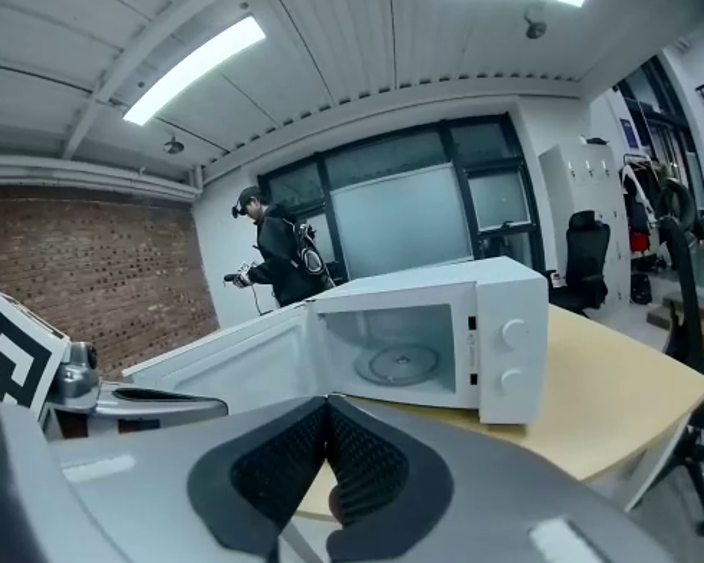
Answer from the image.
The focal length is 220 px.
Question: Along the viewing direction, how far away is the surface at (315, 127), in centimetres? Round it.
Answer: That's 233 centimetres.

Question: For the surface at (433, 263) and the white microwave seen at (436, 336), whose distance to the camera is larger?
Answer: The surface at (433, 263) is further.

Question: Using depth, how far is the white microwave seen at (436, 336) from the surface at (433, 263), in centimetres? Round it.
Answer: Roughly 221 centimetres.

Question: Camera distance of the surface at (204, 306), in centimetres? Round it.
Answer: Roughly 283 centimetres from the viewpoint.

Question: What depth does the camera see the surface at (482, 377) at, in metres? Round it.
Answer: 0.30 metres from the camera.

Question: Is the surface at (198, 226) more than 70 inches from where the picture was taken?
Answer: yes

